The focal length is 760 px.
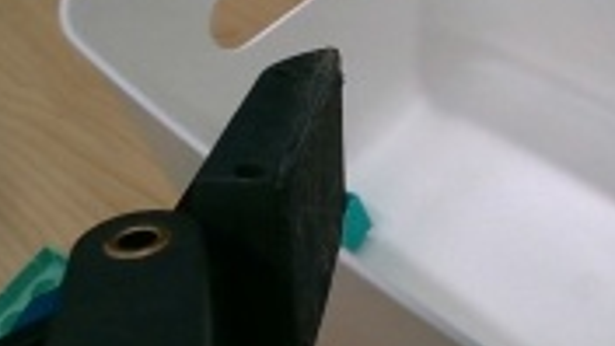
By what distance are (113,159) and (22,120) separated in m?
0.070

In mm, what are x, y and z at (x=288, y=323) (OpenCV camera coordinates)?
(-1, 15, 81)

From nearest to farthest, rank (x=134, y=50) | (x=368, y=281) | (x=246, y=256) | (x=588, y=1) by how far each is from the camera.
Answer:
(x=246, y=256)
(x=368, y=281)
(x=134, y=50)
(x=588, y=1)

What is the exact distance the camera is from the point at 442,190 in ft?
1.063

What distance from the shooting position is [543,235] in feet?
0.973

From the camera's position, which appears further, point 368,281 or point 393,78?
point 393,78

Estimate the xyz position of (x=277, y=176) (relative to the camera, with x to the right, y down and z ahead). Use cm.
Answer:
(-0.3, 0.0, 7.5)

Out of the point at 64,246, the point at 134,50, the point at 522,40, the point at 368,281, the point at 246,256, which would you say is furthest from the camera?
the point at 64,246

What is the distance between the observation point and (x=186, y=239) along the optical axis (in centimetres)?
7.3

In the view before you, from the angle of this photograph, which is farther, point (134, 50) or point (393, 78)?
point (393, 78)

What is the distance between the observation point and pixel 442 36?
0.345 metres

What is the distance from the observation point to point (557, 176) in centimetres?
31.2

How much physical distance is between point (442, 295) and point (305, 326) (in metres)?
0.216

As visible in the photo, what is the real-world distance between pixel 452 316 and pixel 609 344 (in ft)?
0.189

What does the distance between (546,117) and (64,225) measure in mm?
224

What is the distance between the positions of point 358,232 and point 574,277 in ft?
0.288

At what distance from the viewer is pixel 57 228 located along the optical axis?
0.373 meters

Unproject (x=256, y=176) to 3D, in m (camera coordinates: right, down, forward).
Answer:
(-0.005, 0.000, 0.078)

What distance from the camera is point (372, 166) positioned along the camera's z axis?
0.340 metres

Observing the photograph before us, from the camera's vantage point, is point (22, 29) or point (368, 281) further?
point (22, 29)

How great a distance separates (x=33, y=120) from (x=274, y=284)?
0.378 metres

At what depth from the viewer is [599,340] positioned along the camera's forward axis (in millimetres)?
265

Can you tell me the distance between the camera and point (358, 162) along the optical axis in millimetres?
341
